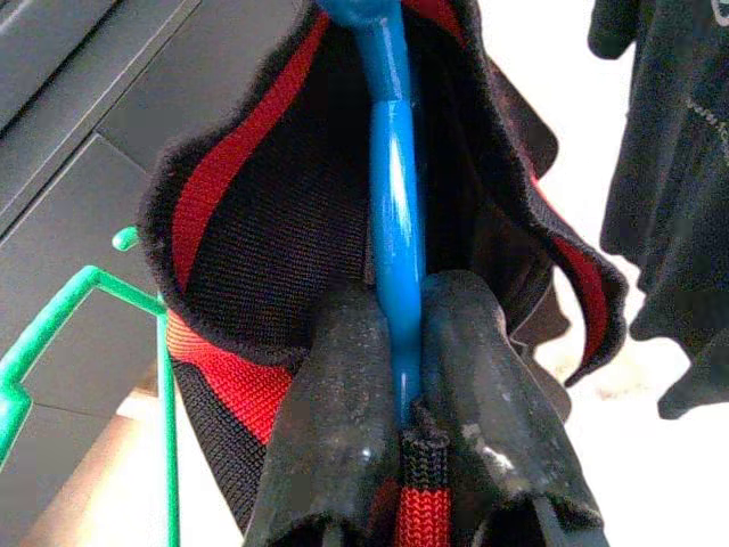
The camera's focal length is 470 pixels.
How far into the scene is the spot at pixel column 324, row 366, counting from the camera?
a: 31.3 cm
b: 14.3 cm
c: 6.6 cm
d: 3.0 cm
c
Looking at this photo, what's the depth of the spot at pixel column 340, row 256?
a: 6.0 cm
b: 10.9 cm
b
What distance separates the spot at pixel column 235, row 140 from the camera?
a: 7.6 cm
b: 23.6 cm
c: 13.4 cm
a
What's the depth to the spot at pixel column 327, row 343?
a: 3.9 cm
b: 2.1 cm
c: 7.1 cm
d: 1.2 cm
c
